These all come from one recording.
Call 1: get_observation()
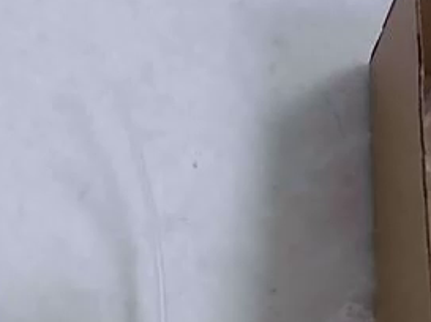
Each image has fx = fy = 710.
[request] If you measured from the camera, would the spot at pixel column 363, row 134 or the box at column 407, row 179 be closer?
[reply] the box at column 407, row 179
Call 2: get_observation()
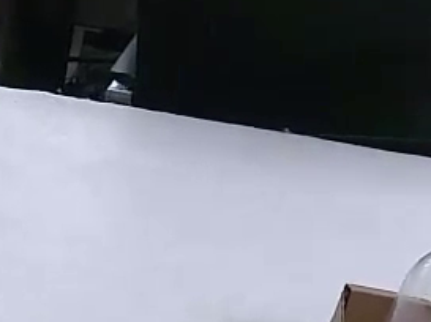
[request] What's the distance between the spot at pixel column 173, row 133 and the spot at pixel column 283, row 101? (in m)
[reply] 0.206 m
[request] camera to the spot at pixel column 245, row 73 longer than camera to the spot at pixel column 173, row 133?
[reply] yep
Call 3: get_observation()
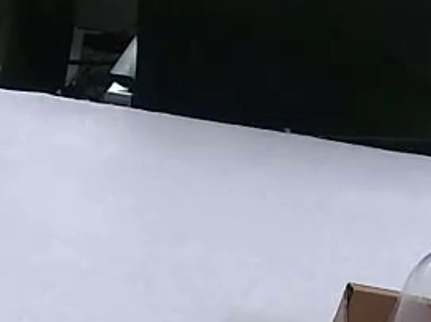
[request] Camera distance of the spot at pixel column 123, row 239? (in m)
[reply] 0.448 m
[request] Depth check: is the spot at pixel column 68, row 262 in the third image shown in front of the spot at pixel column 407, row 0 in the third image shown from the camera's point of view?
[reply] yep
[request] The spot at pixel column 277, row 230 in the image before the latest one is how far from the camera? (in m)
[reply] 0.478 m
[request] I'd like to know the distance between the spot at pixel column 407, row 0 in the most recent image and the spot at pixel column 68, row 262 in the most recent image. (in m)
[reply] 0.416 m
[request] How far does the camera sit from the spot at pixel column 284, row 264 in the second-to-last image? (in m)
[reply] 0.451 m
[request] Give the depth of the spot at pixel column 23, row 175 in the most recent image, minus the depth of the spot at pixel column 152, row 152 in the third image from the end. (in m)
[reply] 0.266 m
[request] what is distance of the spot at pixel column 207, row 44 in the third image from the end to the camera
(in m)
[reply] 0.248 m
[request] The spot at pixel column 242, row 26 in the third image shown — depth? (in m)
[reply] 0.700 m
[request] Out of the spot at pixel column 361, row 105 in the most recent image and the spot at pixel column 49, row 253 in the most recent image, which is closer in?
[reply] the spot at pixel column 49, row 253 in the most recent image
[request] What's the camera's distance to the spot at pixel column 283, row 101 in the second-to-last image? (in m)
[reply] 0.741 m
